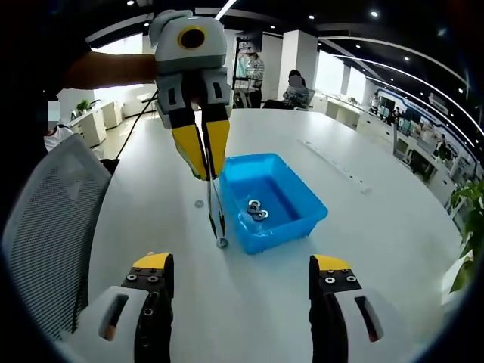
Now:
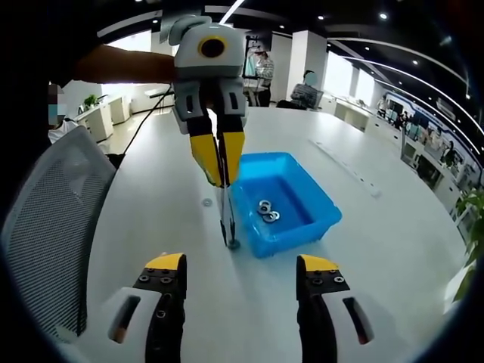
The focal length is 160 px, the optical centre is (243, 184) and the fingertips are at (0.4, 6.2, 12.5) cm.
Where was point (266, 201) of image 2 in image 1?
[255, 201]
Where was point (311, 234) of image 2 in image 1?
[299, 230]
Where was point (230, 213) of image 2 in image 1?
[218, 207]
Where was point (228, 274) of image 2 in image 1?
[219, 272]
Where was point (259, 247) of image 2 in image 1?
[249, 245]
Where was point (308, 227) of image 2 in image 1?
[295, 223]
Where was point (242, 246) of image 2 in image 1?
[231, 245]
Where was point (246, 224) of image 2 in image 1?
[236, 224]
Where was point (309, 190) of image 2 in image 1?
[296, 189]
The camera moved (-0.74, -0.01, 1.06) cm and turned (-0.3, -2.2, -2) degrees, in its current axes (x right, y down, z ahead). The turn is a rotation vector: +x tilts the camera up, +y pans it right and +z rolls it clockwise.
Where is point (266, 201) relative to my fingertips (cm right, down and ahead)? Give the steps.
Match in image 1: (255, 201)
Lens distortion: small
With the camera's turn undone = (255, 201) rotated by (0.3, 2.2, 2) degrees = (261, 201)
Parallax in x = 261 - 266 = -5 px, too small to triangulate
Estimated depth: about 25.5 cm
Right of the camera = (x - centre x) * depth / focal length = (266 - 243) * 25.5 / 160 = 3.7 cm
Down from the camera = (y - centre y) * depth / focal length = (201 - 184) * 25.5 / 160 = 2.7 cm
From the fingertips = (right, down, depth) - fingertips = (3.7, 2.7, 25.5) - (0.4, 6.2, 12.5) = (3.3, -3.5, 13.0) cm
Between the fingers? no
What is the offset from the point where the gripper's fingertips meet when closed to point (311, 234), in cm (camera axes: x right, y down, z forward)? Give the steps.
Match in image 1: (299, 230)
Lens distortion: small
With the camera's turn undone = (299, 230) rotated by (0.3, 2.2, 2) degrees = (304, 232)
Parallax in x = 304 - 311 = -7 px, too small to triangulate
Estimated depth: about 17.5 cm
Right of the camera: about 8.2 cm
Down from the camera: about 6.1 cm
From the fingertips = (right, down, depth) - fingertips = (8.2, 6.1, 17.5) - (0.4, 6.2, 12.5) = (7.8, -0.1, 5.0) cm
Between the fingers? no
